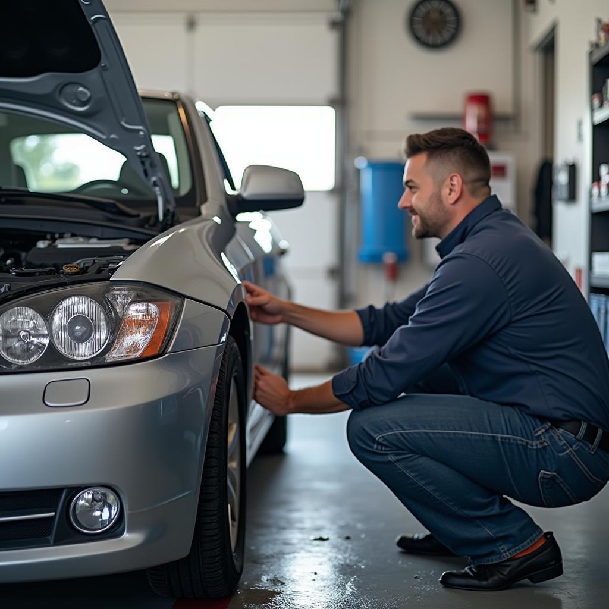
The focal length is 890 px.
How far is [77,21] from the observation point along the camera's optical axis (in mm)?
2037

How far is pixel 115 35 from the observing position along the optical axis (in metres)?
2.04

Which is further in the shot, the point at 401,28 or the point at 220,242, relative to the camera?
the point at 401,28

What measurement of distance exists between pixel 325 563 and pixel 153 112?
1.57 meters

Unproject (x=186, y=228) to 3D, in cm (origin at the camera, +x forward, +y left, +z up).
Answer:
(213, 28, 18)

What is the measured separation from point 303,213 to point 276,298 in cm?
506

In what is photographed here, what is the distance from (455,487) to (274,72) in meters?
6.05

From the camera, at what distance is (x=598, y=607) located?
2125mm

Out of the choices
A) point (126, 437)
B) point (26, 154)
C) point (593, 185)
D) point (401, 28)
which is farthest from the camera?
point (401, 28)

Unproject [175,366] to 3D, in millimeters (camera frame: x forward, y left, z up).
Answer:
(1721, 248, -120)

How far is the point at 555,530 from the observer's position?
112 inches

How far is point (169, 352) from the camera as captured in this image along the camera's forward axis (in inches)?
67.6

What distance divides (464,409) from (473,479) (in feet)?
0.58

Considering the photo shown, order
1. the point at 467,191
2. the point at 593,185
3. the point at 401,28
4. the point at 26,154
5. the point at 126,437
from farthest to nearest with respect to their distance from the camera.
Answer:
the point at 401,28, the point at 593,185, the point at 26,154, the point at 467,191, the point at 126,437

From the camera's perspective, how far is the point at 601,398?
2.23m

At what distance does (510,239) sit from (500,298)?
0.17m

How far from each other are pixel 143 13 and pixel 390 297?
10.7ft

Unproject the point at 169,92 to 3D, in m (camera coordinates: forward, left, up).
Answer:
(3.04, 0.46, 0.72)

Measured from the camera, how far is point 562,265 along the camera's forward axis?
2.34m

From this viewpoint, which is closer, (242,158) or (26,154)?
(26,154)

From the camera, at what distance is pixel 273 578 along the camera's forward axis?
2.34 m

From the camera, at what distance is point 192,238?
2.08 meters

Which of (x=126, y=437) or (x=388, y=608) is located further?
(x=388, y=608)
